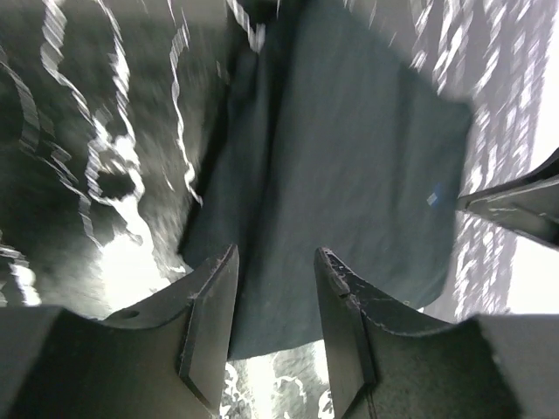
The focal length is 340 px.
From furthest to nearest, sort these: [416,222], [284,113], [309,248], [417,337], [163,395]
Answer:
1. [416,222]
2. [309,248]
3. [284,113]
4. [163,395]
5. [417,337]

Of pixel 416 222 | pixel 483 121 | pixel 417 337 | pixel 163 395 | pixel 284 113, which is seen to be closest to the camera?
pixel 417 337

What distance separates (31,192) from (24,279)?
40 millimetres

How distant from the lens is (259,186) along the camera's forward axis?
0.21m

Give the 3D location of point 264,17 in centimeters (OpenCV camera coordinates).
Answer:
(-1.0, -11.6, 20.0)

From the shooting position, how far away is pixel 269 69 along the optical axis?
0.20 metres

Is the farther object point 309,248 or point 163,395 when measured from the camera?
point 309,248

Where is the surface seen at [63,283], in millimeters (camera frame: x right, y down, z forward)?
(-103, 34, 160)

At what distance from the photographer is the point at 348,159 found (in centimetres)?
25.4

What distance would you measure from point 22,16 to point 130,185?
0.257ft

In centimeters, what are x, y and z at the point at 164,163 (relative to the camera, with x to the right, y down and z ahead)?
(-6.2, -2.6, 18.0)

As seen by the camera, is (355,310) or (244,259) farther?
(244,259)

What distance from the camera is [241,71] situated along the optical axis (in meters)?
0.20

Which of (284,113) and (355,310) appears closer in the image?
(355,310)

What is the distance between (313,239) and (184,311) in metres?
0.16

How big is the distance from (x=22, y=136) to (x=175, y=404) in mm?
130

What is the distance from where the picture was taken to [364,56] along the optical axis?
0.26 meters

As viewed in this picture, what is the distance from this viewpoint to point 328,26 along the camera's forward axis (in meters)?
0.23

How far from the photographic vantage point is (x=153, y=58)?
0.17 meters

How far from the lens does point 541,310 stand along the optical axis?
2.449 feet

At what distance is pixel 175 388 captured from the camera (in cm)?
7.1

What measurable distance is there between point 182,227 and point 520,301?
2.831ft

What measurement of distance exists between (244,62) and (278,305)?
0.505ft
